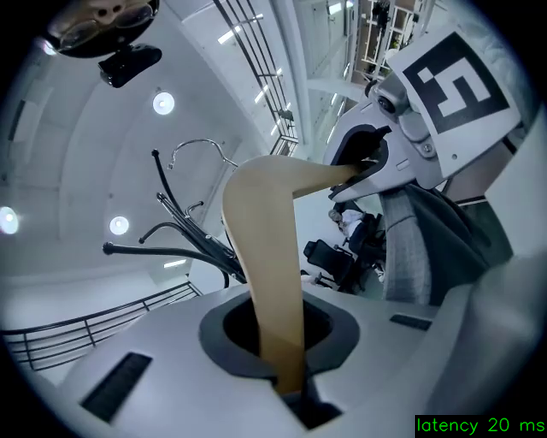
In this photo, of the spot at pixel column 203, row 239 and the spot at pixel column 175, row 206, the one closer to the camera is the spot at pixel column 203, row 239.
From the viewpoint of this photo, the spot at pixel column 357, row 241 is 1.796 m away.
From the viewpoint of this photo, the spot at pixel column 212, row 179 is 5.205 m away.
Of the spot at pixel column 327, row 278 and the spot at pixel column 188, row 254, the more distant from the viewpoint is the spot at pixel column 327, row 278.
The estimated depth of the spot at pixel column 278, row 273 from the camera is 0.075 m.
